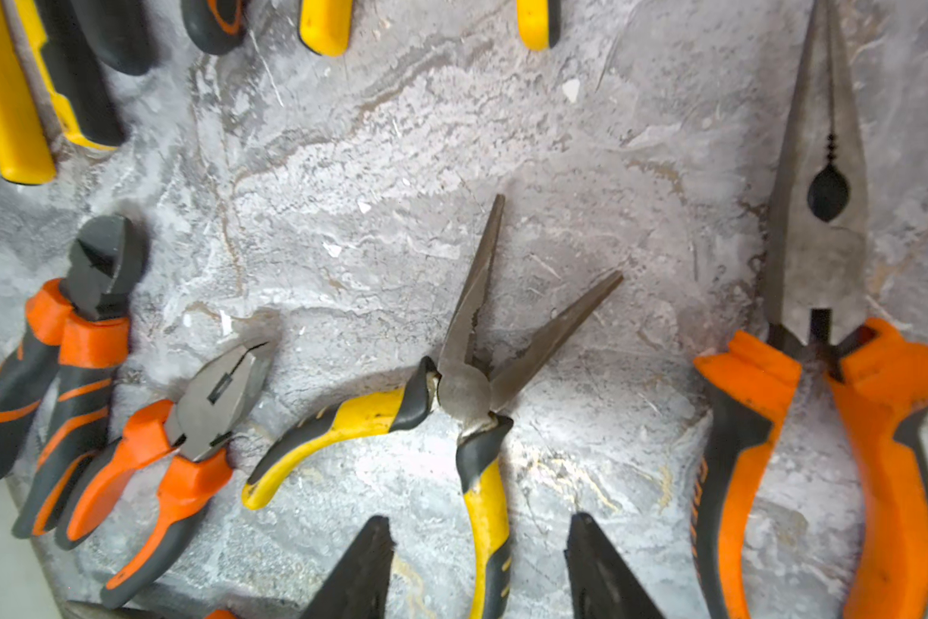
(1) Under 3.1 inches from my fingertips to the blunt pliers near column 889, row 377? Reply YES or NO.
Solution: NO
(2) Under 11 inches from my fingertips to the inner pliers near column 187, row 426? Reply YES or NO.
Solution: YES
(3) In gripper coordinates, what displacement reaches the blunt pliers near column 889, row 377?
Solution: 3.8 inches to the right, then 1.2 inches up, then 0.7 inches forward
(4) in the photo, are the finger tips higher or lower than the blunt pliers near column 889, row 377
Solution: lower
